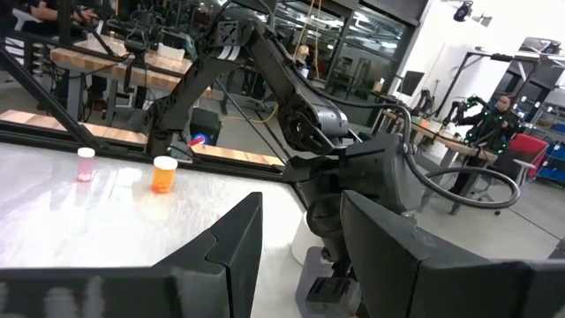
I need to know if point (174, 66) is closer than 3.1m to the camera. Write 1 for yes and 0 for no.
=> 1
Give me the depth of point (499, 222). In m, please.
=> The camera is 3.65m from point (499, 222).
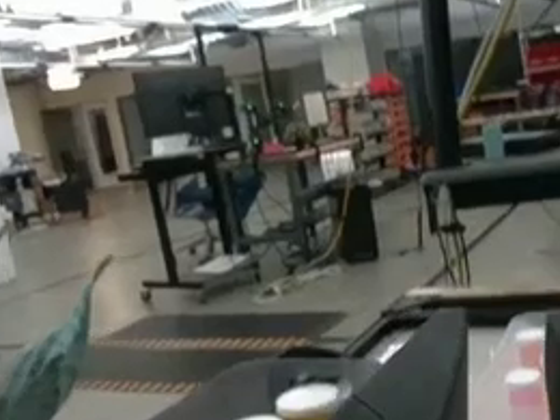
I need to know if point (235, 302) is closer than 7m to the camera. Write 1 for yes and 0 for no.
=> 1
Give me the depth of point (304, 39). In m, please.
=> The camera is 4.74m from point (304, 39).
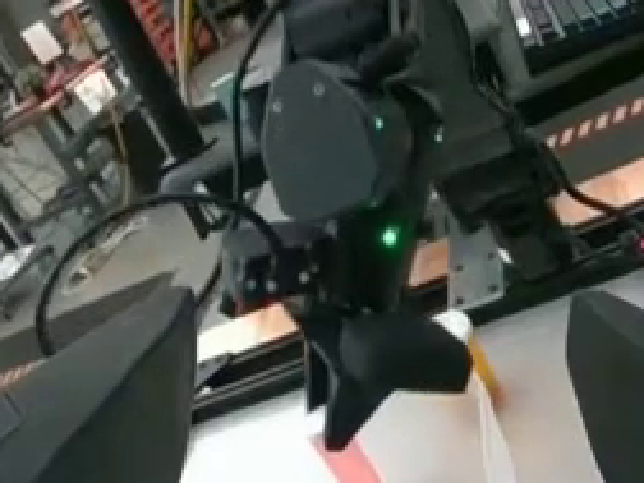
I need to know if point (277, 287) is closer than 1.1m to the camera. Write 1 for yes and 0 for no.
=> 1
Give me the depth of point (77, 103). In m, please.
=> The camera is 4.45m from point (77, 103).
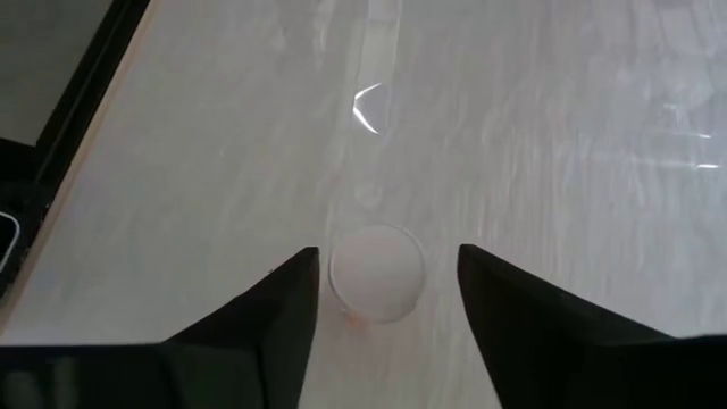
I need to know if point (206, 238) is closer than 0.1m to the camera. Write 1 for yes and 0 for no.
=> 0
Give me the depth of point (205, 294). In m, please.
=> The camera is 0.15m from point (205, 294).
